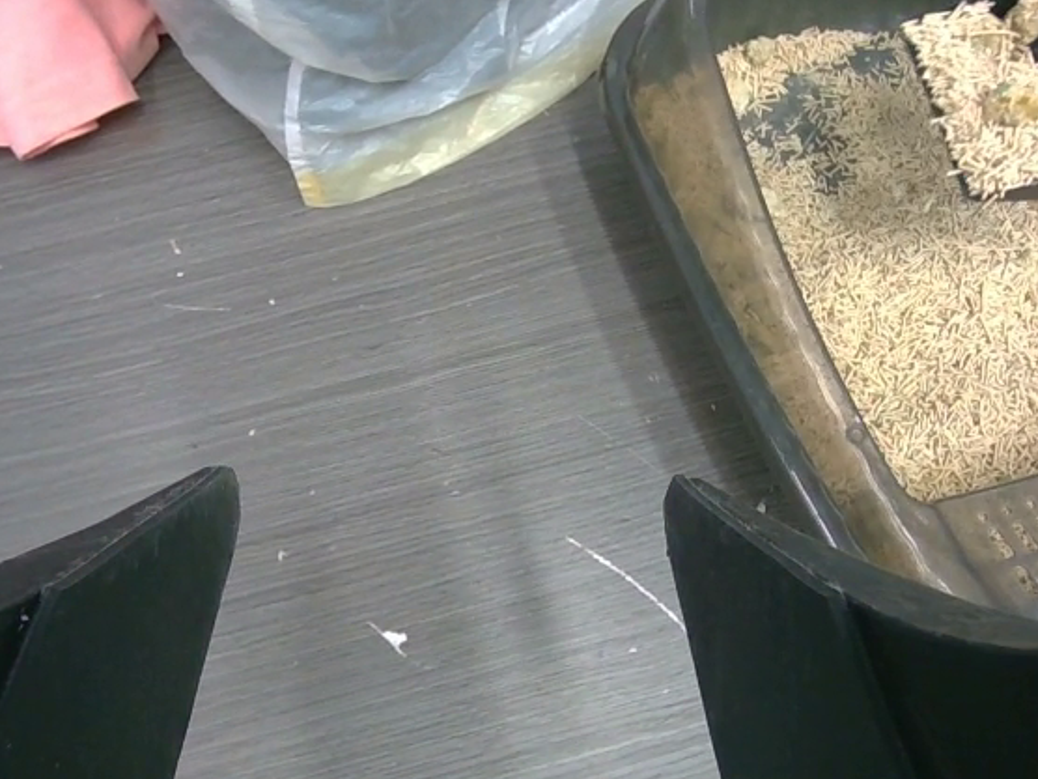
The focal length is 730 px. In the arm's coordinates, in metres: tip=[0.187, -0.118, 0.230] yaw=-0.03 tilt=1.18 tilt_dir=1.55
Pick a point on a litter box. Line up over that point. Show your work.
Litter box: at (984, 548)
Where the gripper would land: (456, 570)
Error right in the picture ≈ 0.204 m
Error up in the picture ≈ 0.003 m
Picture right, in the arm's axes = (cos(yaw), sin(yaw)) = (cos(-0.03), sin(-0.03)) = (1.000, -0.030)
Picture up, in the arm's axes = (-sin(yaw), cos(yaw)) = (0.030, 1.000)
Move = error right × picture right + error up × picture up = 0.204 × (1.000, -0.030) + 0.003 × (0.030, 1.000) = (0.204, -0.003) m
Goal = tip + move = (0.187, -0.118) + (0.204, -0.003) = (0.391, -0.121) m
Length of the move = √(0.204² + (-0.003)²) = 0.204 m
Lined up before the move (within 0.02 m)? 0.204 ≥ 0.02, so no
